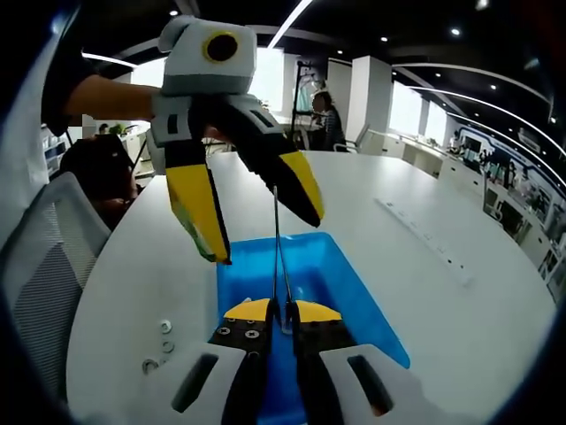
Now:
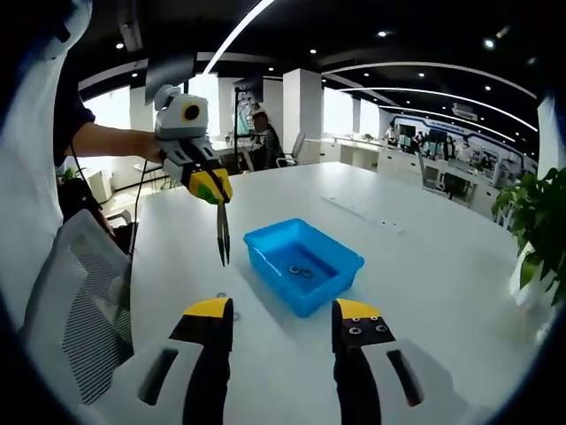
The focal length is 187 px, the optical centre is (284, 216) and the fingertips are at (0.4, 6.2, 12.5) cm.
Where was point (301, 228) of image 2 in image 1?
[327, 250]
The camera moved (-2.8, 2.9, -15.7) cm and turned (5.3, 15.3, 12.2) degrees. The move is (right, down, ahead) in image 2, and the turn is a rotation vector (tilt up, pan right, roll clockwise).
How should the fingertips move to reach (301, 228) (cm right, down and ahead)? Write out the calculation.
Match in image 1: (327, 250)
Lens distortion: small
Without the rotation = (327, 250) rotated by (-5.3, -15.3, -12.2) degrees = (285, 262)
Shift in y = 262 − 228 = 34 px
Pixels from centre = 262 − 216 = 46 px
Depth = (focal length × move down − pixels from centre × move ahead) ÷ shift = (187 × 2.9 − 46 × (-15.7)) ÷ 34 = (542.3 − (-722.2)) ÷ 34 = 1264.5 ÷ 34 = 37.2 cm
Right of the camera = (x − centre x) × depth ÷ focal length = (301 − 284) × 37.2 ÷ 187 = 3.4 cm
Down from the camera = (y − centre y) × depth ÷ focal length = (228 − 216) × 37.2 ÷ 187 = 2.4 cm
Offset = (right, down, depth) − fingertips = (3.4, 2.4, 37.2) − (0.4, 6.2, 12.5) = (3.0, -3.8, 24.7) cm
Between the fingers? no
